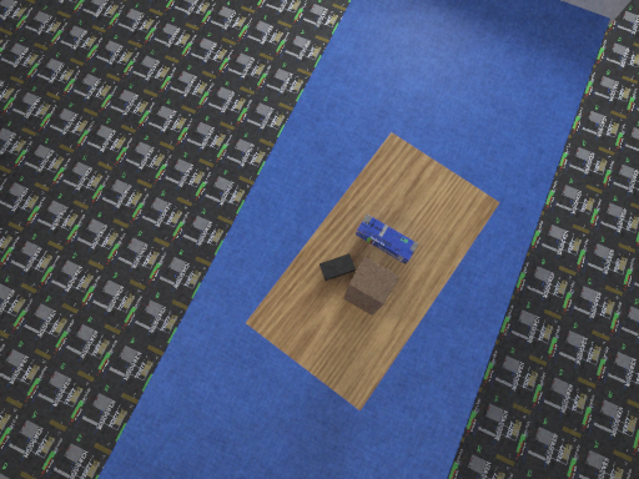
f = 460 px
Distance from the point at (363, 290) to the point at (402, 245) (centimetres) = 22.0
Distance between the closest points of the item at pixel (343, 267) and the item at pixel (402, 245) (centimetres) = 4.8
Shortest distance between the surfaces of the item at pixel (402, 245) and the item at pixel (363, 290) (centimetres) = 7.8
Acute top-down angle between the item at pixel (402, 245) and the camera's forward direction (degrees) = 59
